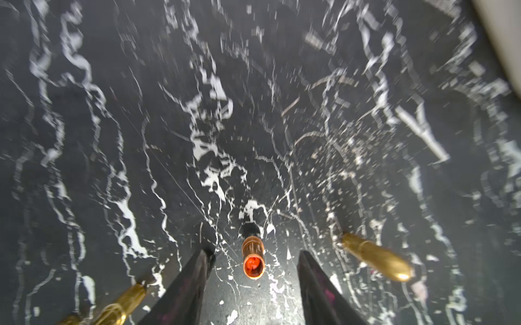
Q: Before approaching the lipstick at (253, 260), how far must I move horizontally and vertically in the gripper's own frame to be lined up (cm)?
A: left 0.1 cm, down 3.5 cm
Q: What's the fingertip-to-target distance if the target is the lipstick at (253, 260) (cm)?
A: 4.4 cm
